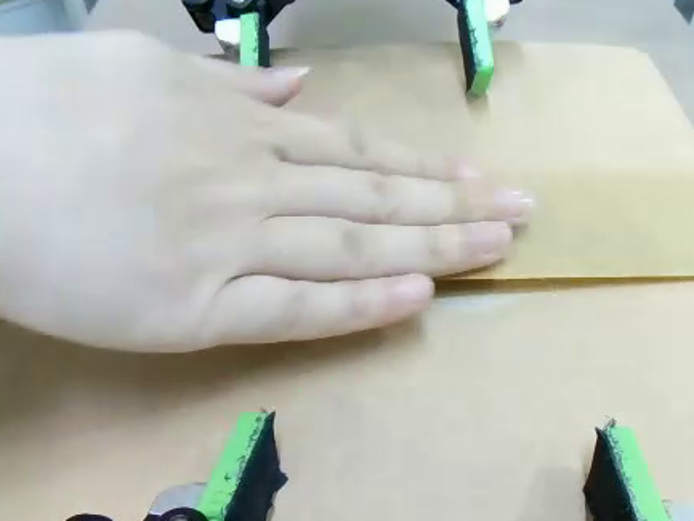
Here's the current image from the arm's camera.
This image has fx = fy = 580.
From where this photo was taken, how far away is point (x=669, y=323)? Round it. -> 0.16 meters.
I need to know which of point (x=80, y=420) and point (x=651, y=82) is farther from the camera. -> Point (x=651, y=82).
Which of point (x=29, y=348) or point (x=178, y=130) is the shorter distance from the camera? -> Point (x=178, y=130).
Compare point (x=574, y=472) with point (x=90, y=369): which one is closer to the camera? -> Point (x=574, y=472).
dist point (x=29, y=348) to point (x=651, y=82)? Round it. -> 0.28 meters.
